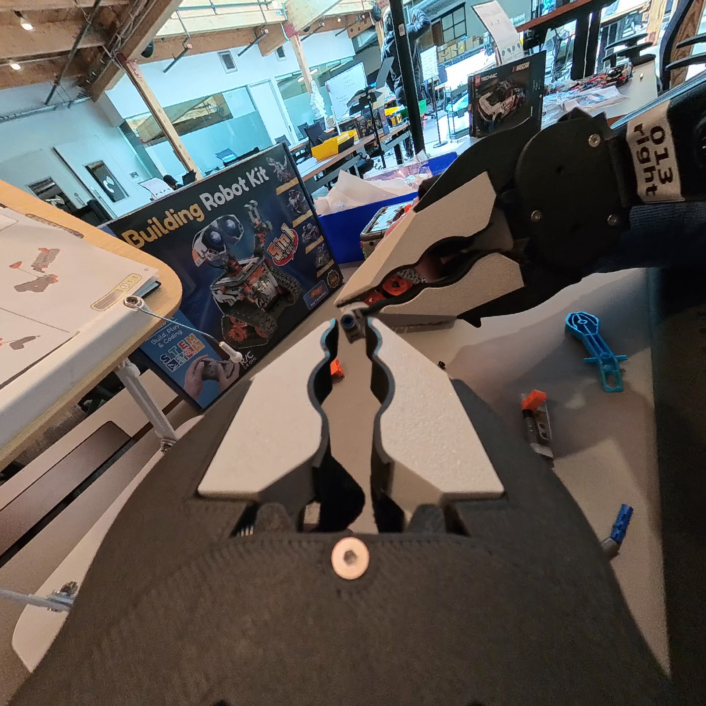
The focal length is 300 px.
<question>distance from camera to the surface at [553, 402] in inches? Number only.</question>
<answer>9.6</answer>
<question>How far back from the lens is the surface at [392, 154] in inches? Number only.</question>
<answer>157.4</answer>
<question>depth of the surface at [252, 431]
Report lengths in inches. Number only.</question>
<answer>3.0</answer>
